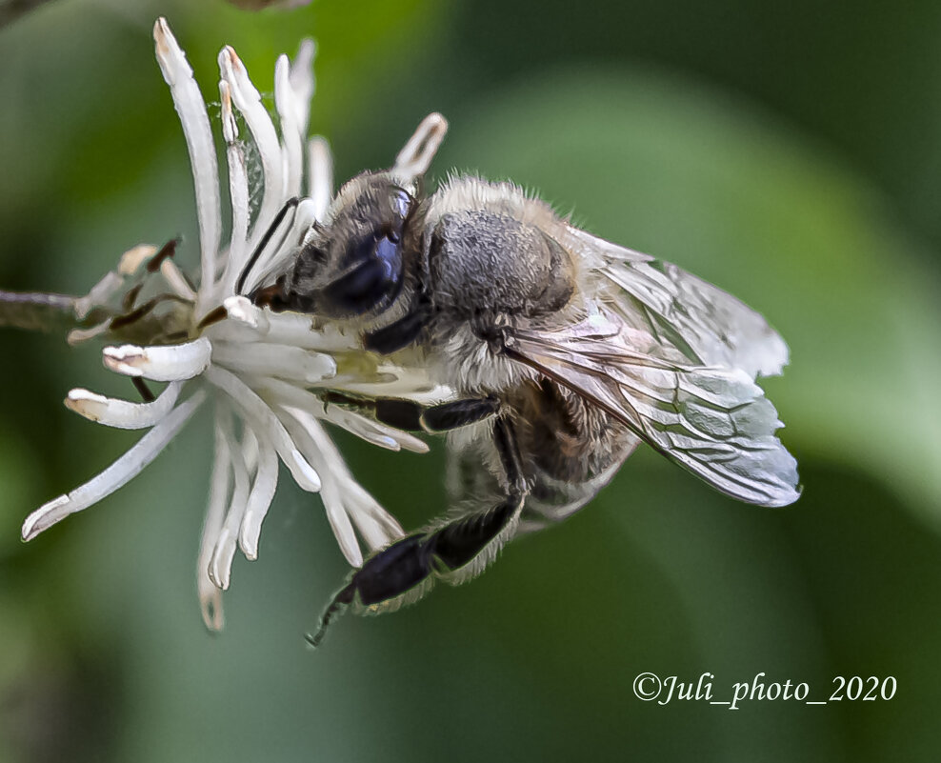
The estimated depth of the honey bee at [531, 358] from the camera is 41 mm.
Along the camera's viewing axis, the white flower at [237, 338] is 43 mm out.
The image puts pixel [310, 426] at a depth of 45 mm.
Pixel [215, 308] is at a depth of 44 mm.
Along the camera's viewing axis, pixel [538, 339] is 41 mm out.
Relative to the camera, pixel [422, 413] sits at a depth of 43 mm.
